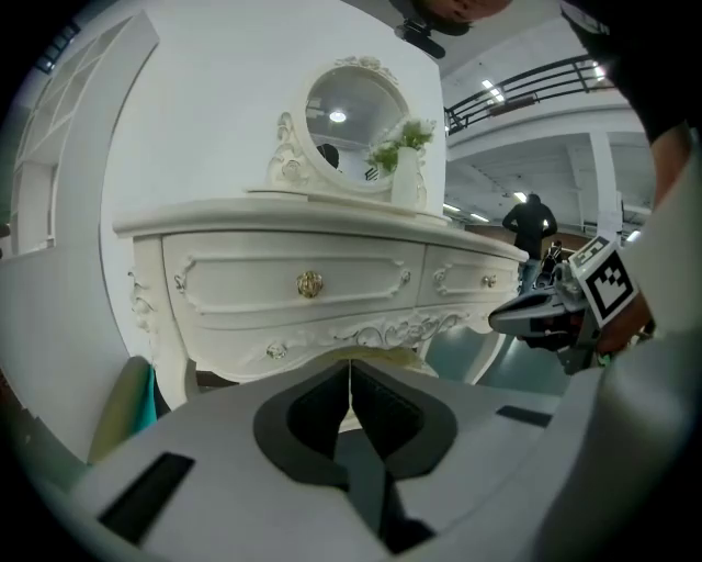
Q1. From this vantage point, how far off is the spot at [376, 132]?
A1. 52.1cm

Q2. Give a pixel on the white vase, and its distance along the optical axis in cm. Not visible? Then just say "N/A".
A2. [407, 176], 50.8cm

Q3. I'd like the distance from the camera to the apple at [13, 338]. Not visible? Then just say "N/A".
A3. N/A

